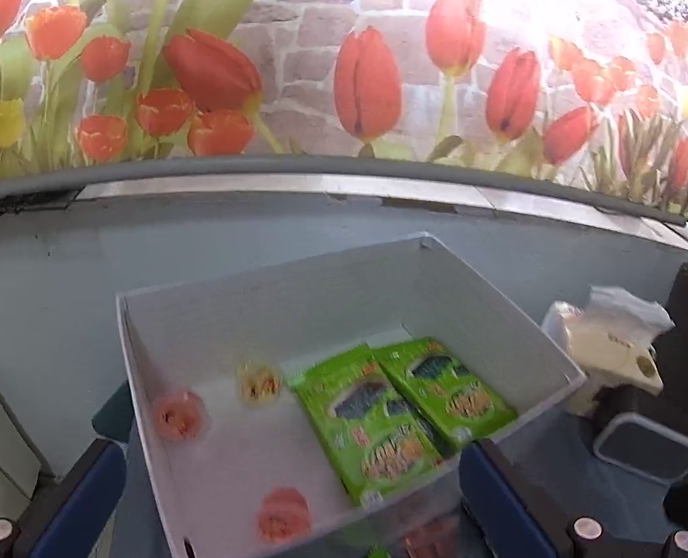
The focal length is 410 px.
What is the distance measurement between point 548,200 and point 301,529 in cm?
49.6

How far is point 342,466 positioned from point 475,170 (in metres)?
0.296

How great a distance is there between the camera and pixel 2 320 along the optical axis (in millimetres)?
423

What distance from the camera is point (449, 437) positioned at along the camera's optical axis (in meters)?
0.291

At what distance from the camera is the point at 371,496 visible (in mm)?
257

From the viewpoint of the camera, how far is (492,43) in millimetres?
311

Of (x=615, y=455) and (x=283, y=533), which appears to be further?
(x=615, y=455)

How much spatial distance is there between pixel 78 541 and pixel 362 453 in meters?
0.242

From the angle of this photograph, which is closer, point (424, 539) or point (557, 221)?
point (424, 539)

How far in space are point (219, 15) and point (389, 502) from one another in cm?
35.2

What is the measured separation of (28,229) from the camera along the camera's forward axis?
368mm

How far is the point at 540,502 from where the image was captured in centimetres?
7.4

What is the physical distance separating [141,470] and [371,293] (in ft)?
0.853

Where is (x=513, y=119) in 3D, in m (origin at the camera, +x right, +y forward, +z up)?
(0.170, 0.356, 0.160)

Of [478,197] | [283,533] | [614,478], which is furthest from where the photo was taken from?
[478,197]

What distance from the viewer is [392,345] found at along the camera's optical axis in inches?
15.45

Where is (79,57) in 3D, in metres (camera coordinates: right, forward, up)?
(-0.212, 0.253, 0.197)

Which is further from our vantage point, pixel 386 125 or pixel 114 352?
pixel 114 352

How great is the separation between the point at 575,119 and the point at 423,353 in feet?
0.987

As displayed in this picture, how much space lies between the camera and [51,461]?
0.633 m

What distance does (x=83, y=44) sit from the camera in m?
0.248

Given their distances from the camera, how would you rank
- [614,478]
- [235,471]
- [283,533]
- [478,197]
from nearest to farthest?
[283,533], [235,471], [614,478], [478,197]

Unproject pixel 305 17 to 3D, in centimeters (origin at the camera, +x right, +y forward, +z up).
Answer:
(-2.4, 28.1, 21.5)
